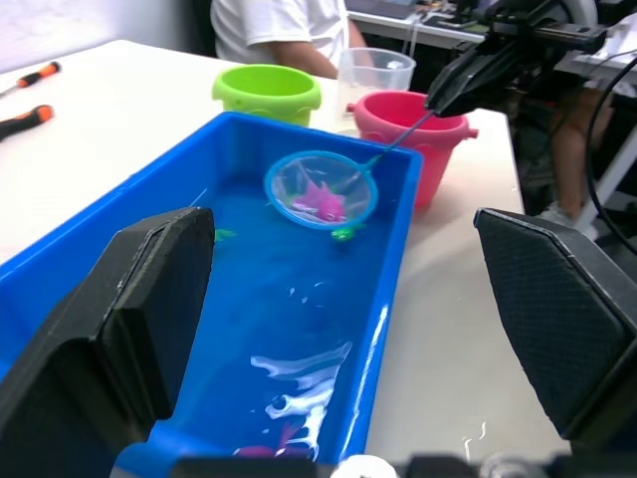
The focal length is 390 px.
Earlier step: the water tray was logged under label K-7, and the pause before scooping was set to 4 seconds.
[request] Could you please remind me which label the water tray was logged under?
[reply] The water tray was logged under label K-7.
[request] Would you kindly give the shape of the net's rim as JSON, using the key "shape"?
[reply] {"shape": "round"}
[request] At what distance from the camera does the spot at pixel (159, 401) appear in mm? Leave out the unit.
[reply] 67
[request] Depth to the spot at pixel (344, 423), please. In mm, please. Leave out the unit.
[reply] 154
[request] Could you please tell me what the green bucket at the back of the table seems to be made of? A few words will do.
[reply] Smooth, glossy plastic
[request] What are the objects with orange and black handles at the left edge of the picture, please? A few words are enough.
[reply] Hand tools, possibly screwdrivers
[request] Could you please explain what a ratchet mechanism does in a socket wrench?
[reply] It lets the handle turn the fastener in one direction while swinging back freely in the other.
